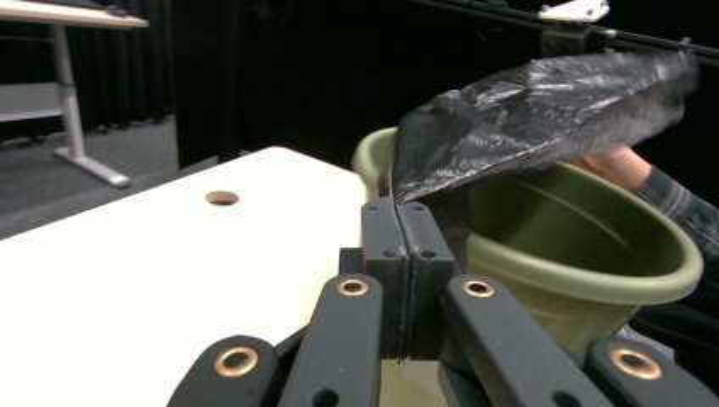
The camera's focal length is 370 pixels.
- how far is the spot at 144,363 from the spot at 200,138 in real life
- 1546 millimetres
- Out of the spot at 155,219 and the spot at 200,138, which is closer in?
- the spot at 155,219
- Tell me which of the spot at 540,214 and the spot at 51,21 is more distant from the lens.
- the spot at 51,21
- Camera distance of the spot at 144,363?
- 294 millimetres
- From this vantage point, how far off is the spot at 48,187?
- 1635 millimetres
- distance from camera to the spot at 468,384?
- 71 millimetres
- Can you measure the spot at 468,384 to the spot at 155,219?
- 484 millimetres
